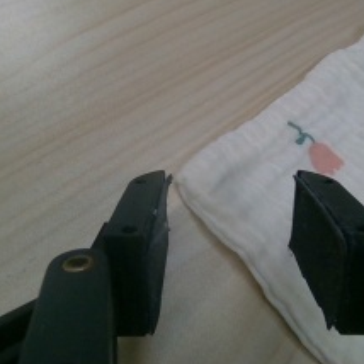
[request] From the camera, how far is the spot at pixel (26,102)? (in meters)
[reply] I'd estimate 0.145 meters.
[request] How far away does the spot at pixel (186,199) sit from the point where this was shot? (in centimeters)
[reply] About 13.4 centimeters.
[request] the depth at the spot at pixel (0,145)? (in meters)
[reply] 0.134 meters, roughly.
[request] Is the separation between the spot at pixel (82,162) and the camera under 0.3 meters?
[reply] Yes
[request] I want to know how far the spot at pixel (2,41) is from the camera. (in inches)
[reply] Maybe 6.3 inches.
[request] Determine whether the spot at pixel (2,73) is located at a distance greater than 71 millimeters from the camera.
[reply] Yes
